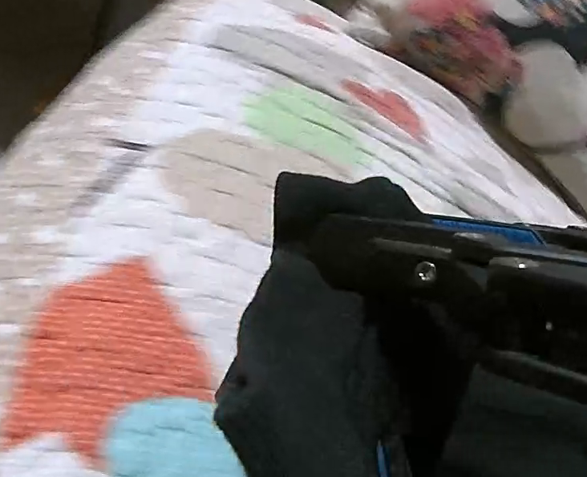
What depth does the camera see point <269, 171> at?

Around 30cm.

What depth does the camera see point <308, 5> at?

Around 50cm.

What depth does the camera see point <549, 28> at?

Around 45cm.

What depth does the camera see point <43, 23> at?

Around 82cm.

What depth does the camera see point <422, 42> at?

Around 49cm.

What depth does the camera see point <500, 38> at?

Around 46cm.

